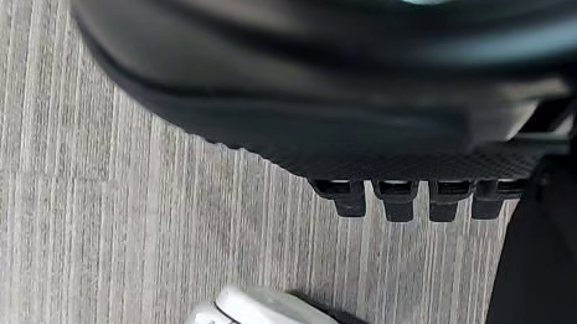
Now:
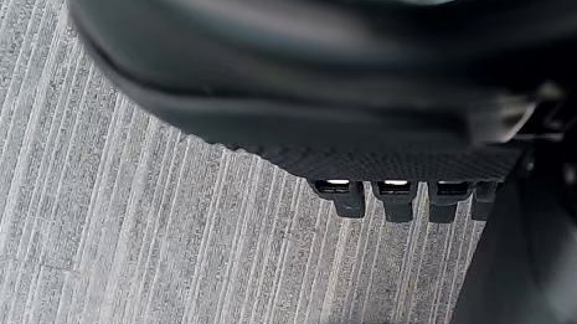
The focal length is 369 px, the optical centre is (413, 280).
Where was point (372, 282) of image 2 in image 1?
hidden
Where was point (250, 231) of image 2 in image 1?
hidden
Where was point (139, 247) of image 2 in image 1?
[173, 151]
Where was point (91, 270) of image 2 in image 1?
[128, 178]
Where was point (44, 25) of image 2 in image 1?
out of view
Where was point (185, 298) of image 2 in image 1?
[229, 199]
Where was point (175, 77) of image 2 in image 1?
on the gripper
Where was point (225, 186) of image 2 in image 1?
hidden
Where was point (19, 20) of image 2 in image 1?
out of view
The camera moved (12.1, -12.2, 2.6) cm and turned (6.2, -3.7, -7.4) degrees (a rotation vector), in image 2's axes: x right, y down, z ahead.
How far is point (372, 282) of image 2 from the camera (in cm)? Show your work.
Match in image 1: hidden, so can't triangulate
Depth by eye ~ 61.4 cm
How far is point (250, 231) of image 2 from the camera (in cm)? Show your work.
Match in image 1: hidden, so can't triangulate
Depth by eye ~ 58.5 cm
